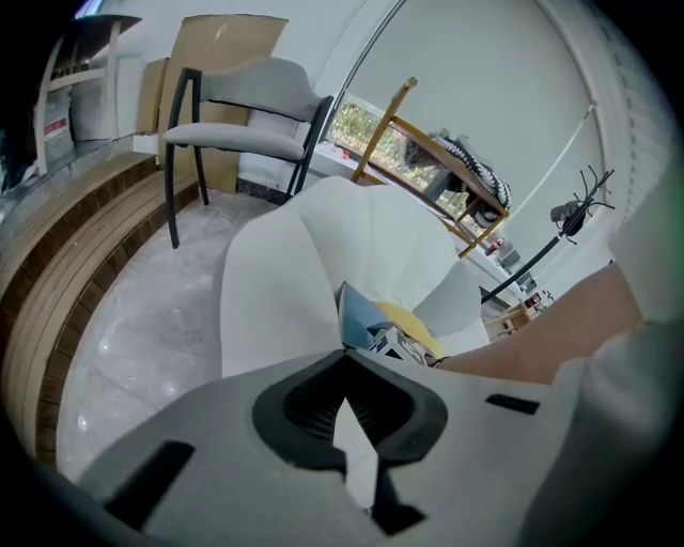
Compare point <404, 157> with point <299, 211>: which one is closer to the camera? Point <299, 211> is closest.
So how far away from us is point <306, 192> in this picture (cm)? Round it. That's 31 cm.
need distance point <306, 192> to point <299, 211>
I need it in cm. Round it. Looks like 6 cm.
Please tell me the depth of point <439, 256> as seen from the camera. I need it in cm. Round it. Roughly 56 cm from the viewpoint.
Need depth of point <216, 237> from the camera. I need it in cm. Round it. Somewhere near 61 cm.
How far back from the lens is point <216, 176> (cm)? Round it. Around 72 cm.
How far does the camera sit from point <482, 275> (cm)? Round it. Maybe 139 cm.
